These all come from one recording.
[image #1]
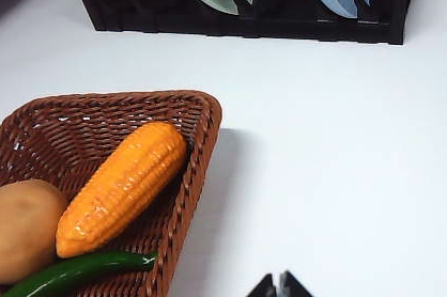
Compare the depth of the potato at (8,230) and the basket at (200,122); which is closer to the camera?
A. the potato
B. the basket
A
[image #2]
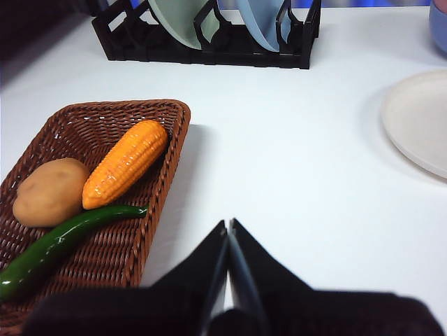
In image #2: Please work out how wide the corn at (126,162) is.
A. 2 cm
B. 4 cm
B
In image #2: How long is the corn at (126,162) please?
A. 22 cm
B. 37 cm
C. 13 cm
C
